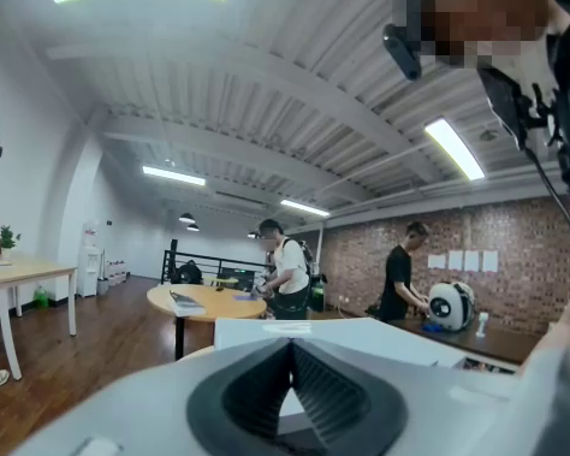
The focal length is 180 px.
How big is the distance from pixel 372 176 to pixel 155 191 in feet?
18.305

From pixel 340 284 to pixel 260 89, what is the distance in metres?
4.400

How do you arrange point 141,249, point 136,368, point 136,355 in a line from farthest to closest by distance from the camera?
point 141,249
point 136,355
point 136,368

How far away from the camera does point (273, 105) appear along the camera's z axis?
6.799ft

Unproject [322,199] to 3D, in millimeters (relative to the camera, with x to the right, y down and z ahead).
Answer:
(1006, -782, 4806)

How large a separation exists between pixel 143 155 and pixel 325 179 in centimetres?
383.8

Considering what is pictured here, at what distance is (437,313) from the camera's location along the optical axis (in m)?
1.048

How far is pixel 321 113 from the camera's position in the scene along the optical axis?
2099mm

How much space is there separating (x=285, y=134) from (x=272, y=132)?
7.71 inches

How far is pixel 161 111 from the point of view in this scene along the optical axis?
213.7 centimetres

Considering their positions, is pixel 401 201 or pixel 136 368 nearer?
pixel 136 368

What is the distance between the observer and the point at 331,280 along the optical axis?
190.74 inches

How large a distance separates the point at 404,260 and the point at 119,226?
509.2 centimetres

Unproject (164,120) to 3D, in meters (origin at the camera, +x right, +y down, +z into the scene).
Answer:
(-1.836, -1.690, 2.341)

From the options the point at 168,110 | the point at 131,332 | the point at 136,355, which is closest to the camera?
the point at 136,355

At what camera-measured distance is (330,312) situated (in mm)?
4109

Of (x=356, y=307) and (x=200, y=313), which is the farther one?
(x=356, y=307)

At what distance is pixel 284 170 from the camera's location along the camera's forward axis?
121.75 inches

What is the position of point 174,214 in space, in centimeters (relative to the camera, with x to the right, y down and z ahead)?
(-319.0, -44.3, 486.3)

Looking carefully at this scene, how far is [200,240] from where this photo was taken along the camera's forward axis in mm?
5048

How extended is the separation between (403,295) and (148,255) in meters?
6.135

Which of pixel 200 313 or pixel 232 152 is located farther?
pixel 232 152

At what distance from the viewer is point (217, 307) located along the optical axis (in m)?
1.168
